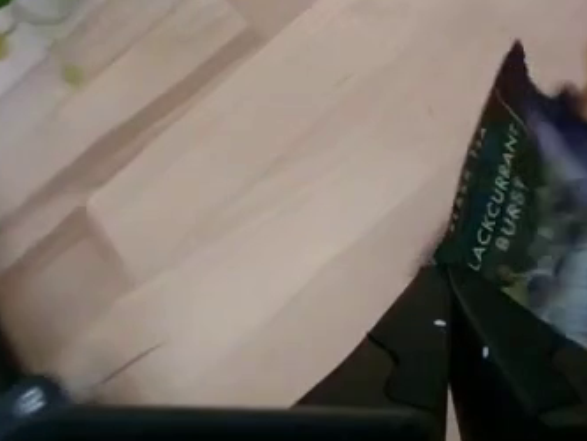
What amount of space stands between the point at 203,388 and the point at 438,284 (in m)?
0.156

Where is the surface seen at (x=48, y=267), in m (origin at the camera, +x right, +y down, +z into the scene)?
(-0.104, 0.020, 0.263)

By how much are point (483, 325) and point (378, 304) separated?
0.452ft

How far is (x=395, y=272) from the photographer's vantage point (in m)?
0.213

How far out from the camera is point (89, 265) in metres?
0.256

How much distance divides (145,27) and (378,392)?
0.249 m

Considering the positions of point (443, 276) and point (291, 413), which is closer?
point (291, 413)

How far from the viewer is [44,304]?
260mm

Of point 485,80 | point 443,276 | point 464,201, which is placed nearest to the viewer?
point 443,276

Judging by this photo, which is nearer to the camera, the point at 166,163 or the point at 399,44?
the point at 399,44

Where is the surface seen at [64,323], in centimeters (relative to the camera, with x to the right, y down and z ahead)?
(-9.4, 4.2, 25.4)

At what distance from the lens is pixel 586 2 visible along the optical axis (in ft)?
0.676

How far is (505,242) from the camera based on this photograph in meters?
0.128

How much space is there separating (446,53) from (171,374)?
6.58 inches

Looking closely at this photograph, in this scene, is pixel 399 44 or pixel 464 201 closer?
pixel 464 201

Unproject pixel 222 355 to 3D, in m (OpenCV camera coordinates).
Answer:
(-0.026, 0.052, 0.229)

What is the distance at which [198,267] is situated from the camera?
239 millimetres

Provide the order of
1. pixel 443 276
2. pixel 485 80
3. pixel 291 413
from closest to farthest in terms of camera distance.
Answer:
pixel 291 413
pixel 443 276
pixel 485 80

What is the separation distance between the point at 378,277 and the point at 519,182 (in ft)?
0.308

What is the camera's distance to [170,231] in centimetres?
24.7

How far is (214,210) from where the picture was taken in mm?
242

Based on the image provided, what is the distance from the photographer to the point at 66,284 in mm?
258

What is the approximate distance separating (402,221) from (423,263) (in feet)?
0.059
